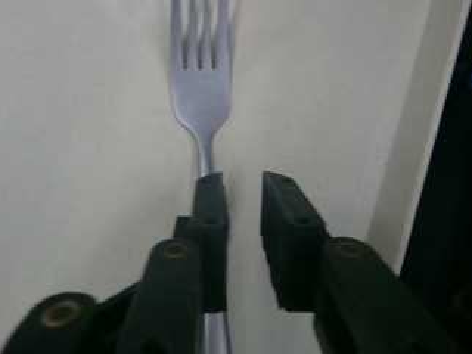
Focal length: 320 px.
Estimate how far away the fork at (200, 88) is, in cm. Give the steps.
True size ≈ 2.4 cm
Endpoints: (171, 88), (229, 88)
Apparent size = 229 - 171 = 58 px
Depth = focal length * true size / apparent size = 320 * 2.4 / 58 = 13.2 cm
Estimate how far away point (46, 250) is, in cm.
12.4
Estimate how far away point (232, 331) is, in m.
0.127
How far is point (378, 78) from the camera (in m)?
0.141
